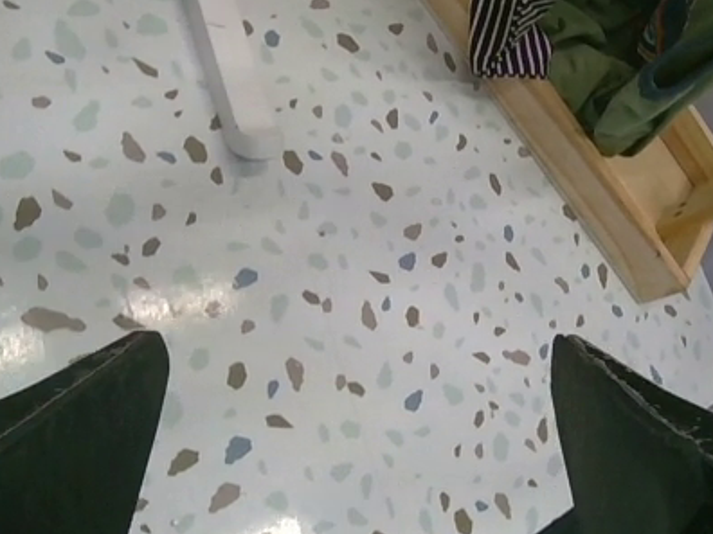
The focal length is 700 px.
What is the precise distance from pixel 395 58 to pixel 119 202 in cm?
27.8

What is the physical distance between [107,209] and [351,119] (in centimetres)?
20.6

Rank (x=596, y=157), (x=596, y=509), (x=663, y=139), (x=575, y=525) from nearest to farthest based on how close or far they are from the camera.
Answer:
(x=596, y=509) < (x=575, y=525) < (x=596, y=157) < (x=663, y=139)

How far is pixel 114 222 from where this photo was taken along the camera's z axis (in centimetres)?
40.9

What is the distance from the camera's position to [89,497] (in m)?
0.114

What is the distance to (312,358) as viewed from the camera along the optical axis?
0.457 m

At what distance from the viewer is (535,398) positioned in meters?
0.560

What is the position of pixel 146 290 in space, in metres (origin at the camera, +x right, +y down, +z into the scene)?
(-0.119, 0.013, 0.408)

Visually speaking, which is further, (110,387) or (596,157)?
(596,157)

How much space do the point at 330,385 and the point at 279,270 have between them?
0.266 ft

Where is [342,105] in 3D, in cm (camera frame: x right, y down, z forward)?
(-1.0, -12.4, 53.5)

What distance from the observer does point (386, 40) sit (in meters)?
0.584

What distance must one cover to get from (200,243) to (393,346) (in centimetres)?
15.2

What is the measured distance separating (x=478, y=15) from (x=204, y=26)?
24.0cm

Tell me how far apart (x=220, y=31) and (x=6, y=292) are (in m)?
0.216

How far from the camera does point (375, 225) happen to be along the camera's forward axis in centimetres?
51.9

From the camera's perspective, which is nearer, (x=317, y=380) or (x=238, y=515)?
(x=238, y=515)

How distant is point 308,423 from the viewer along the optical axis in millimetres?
441

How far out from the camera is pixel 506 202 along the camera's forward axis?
2.007 feet

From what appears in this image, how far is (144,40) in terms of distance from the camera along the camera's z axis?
0.454 m

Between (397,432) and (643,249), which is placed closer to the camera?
(397,432)

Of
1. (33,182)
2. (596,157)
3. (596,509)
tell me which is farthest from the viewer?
(596,157)

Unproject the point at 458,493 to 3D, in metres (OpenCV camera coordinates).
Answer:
(0.071, 0.156, 0.489)
